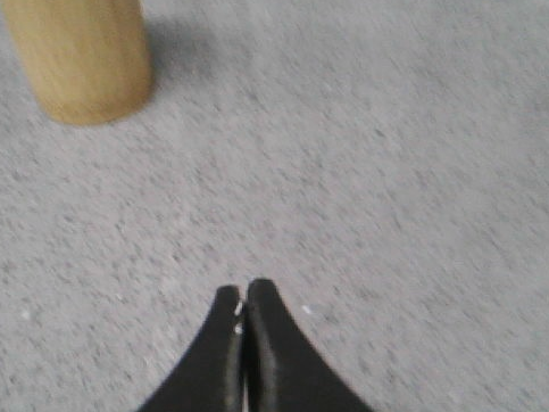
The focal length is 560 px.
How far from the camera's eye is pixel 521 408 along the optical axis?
0.25m

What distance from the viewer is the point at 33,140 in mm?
334

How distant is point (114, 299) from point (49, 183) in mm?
89

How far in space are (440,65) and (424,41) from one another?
0.03 m

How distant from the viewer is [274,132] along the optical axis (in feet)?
1.15

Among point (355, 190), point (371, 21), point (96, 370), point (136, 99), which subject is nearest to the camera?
point (96, 370)

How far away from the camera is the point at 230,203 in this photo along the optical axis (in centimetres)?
31.2

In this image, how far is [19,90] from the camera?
1.190ft

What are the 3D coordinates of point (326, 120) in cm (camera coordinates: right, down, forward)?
(3.4, -5.5, 36.0)

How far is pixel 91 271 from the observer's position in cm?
27.9

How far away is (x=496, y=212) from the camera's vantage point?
0.32 meters

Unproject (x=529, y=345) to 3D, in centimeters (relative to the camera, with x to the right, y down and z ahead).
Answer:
(11.5, 6.3, 26.7)

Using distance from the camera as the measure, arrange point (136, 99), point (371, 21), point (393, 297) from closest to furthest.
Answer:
1. point (393, 297)
2. point (136, 99)
3. point (371, 21)

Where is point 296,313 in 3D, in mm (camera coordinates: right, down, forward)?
(10, 51, 271)

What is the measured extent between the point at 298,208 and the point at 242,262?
0.153 feet

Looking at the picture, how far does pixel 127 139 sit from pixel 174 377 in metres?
0.28

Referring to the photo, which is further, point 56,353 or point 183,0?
point 183,0

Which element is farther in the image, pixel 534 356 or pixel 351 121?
pixel 351 121

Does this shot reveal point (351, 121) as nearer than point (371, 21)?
Yes

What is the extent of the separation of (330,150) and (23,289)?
0.614ft

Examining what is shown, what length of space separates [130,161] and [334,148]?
0.12m

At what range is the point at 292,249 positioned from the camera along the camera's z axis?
0.964 feet

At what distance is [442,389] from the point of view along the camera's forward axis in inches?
9.91
